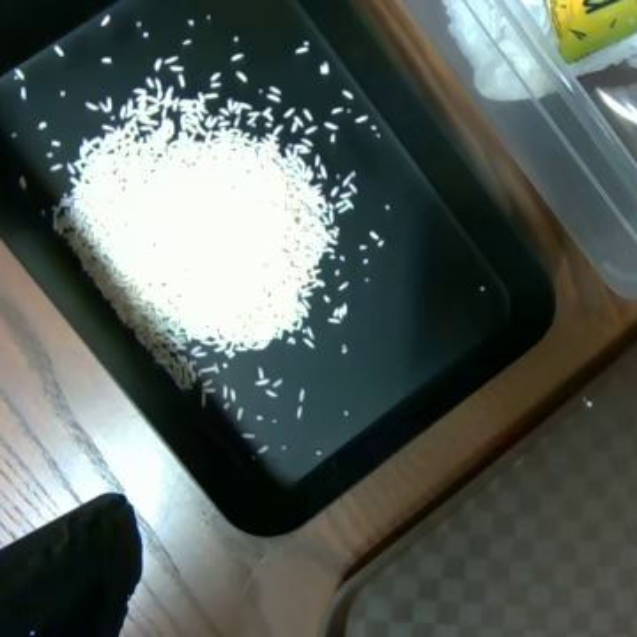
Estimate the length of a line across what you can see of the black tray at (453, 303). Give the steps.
True size ≈ 20.4 cm
Edges: (63, 314), (385, 56)
Size in the image = √((385 - 63)² + (314 - 56)²) = 413 px
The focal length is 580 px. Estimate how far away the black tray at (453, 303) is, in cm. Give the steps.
Distance = focal length · true size / size in the image = 580 · 20.4 / 413 = 28.6 cm
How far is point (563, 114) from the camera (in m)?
0.233
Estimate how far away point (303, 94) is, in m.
0.297
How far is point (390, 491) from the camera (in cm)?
30.6
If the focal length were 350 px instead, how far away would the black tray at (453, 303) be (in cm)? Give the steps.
Distance = focal length · true size / size in the image = 350 · 20.4 / 413 = 17.3 cm
